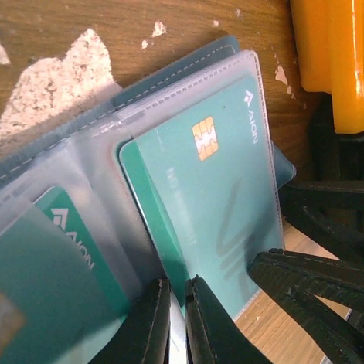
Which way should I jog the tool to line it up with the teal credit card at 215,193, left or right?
Right for the teal credit card at 215,193.
